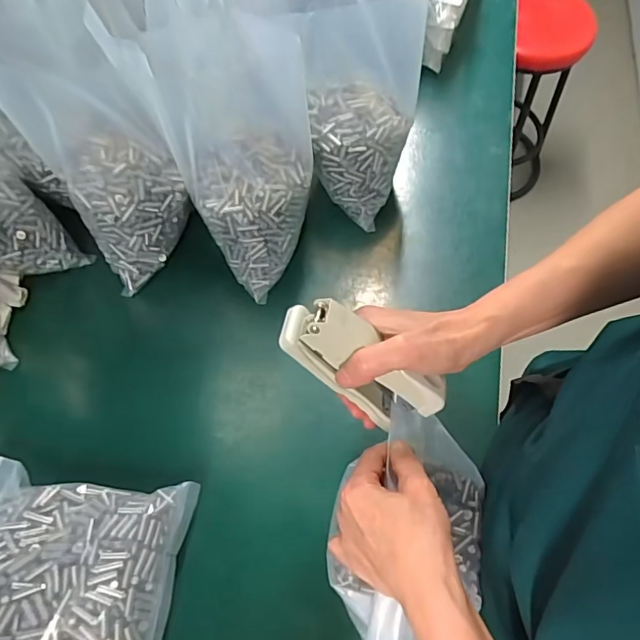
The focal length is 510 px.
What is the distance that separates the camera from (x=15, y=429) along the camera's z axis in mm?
594

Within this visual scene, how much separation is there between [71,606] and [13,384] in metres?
0.332

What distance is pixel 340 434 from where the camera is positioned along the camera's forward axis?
47.2 cm

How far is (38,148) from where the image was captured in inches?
20.43

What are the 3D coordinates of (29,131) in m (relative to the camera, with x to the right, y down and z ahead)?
(-0.254, -0.164, 0.500)

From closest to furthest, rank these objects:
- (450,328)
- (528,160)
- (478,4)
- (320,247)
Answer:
1. (450,328)
2. (320,247)
3. (478,4)
4. (528,160)

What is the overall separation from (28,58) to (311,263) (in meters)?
0.316

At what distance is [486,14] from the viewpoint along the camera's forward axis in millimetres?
830

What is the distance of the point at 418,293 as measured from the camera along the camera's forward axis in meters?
0.573

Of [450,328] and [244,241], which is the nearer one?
[450,328]

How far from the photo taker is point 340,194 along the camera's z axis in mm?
612

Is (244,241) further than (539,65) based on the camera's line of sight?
No

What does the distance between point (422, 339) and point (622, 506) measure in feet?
0.521

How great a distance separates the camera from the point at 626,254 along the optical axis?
32.3 centimetres

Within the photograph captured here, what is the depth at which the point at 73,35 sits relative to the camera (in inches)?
20.95

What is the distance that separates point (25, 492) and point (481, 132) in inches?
26.13

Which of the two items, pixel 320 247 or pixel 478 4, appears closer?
pixel 320 247

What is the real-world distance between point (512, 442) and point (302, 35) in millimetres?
392

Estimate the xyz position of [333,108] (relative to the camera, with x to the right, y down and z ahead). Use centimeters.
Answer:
(1.9, -22.7, 58.4)

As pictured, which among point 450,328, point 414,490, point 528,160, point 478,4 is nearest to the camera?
point 414,490

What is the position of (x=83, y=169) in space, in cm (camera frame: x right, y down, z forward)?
(-23.2, -14.7, 55.4)

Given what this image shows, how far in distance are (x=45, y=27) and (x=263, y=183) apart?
23.2 cm

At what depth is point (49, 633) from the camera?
0.361m
